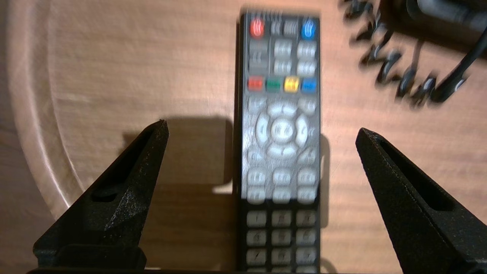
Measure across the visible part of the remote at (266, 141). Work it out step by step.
Actual size ≈ 4.7 cm
Edges: (237, 141), (319, 141)
Size in the image = 319 − 237 = 82 px
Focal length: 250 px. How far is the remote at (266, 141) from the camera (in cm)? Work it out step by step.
Depth = focal length × actual size ÷ size in the image = 250 × 4.7 ÷ 82 = 14.3 cm
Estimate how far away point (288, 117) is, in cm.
14.1
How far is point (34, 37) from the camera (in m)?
0.147
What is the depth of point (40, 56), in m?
0.149
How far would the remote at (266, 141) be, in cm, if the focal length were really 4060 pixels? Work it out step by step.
Depth = focal length × actual size ÷ size in the image = 4060 × 4.7 ÷ 82 = 232.7 cm
